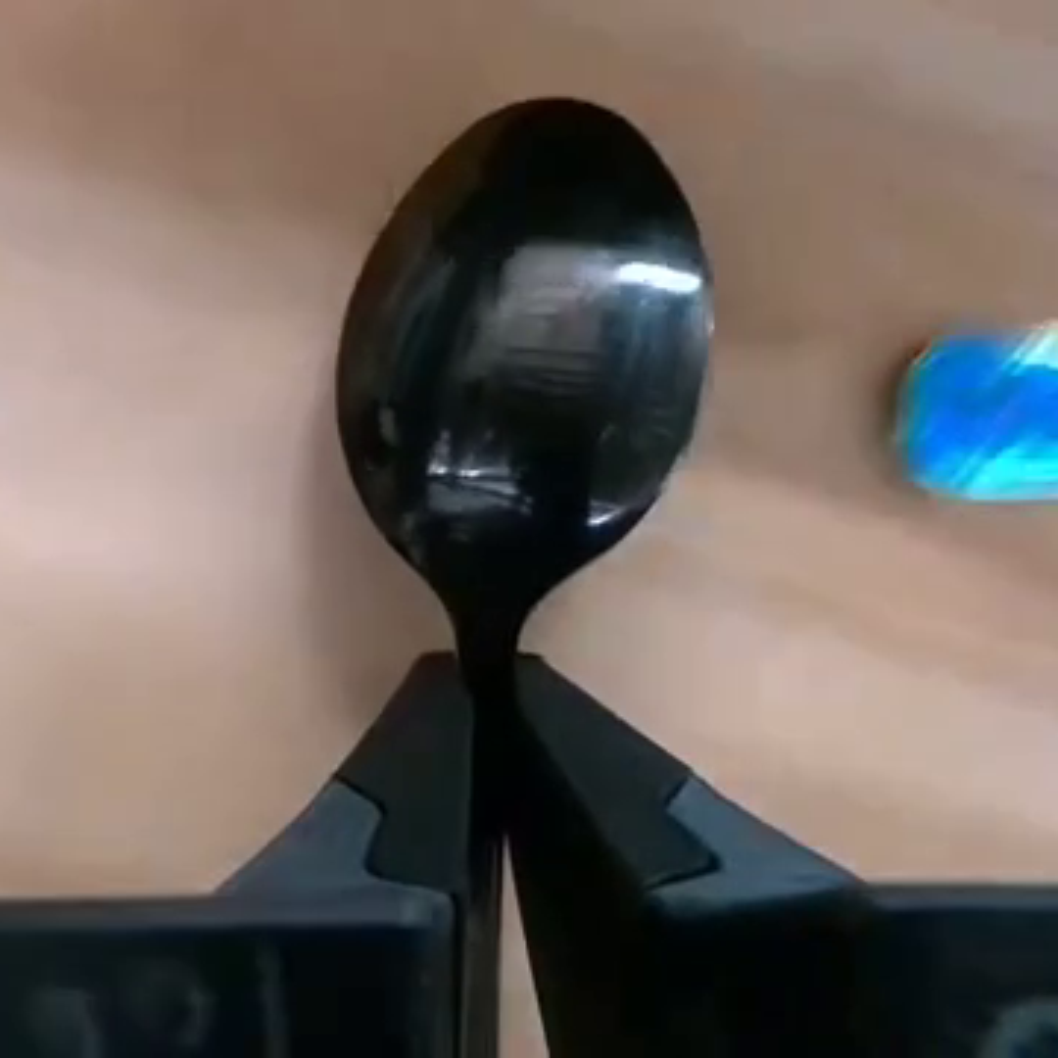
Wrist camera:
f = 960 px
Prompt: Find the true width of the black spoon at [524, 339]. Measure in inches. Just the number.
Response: 1.4

